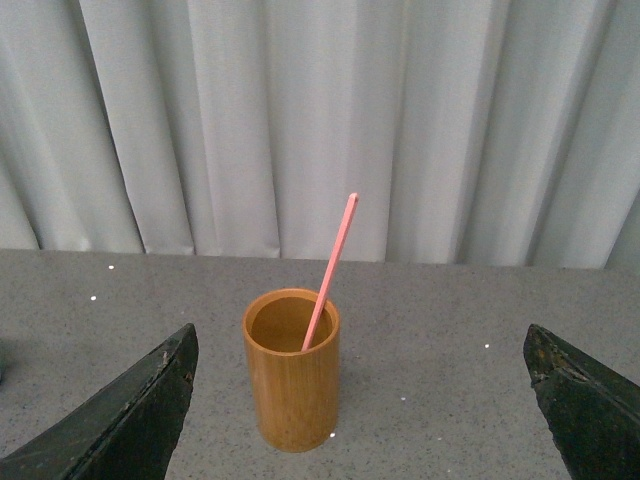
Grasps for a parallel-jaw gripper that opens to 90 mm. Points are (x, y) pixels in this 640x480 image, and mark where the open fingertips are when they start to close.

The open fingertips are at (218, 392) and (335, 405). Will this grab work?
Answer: No

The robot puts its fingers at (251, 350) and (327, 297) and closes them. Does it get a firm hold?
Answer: No

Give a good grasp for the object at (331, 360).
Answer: [[241, 315], [345, 327]]

